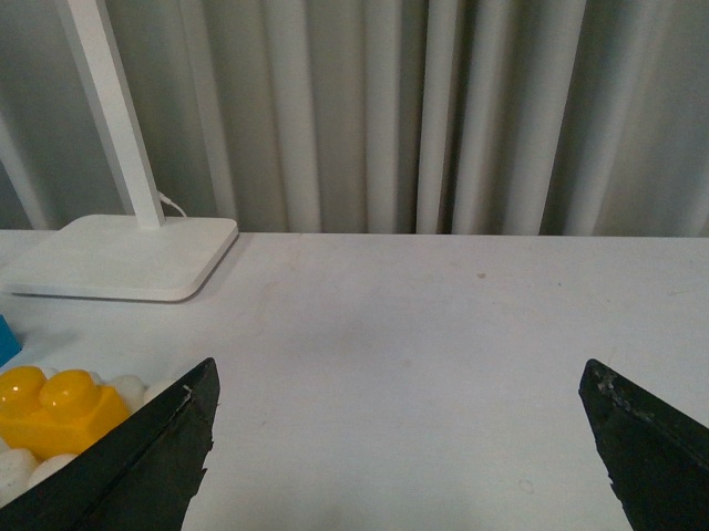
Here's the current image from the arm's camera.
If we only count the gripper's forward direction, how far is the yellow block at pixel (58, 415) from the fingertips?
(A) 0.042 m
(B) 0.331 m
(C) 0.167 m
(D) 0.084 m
(D) 0.084 m
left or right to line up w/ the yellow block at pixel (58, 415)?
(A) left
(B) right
(A) left
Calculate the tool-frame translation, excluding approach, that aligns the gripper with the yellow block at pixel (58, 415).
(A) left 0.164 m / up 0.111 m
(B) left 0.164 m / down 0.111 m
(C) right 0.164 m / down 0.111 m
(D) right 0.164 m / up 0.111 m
(B) left 0.164 m / down 0.111 m
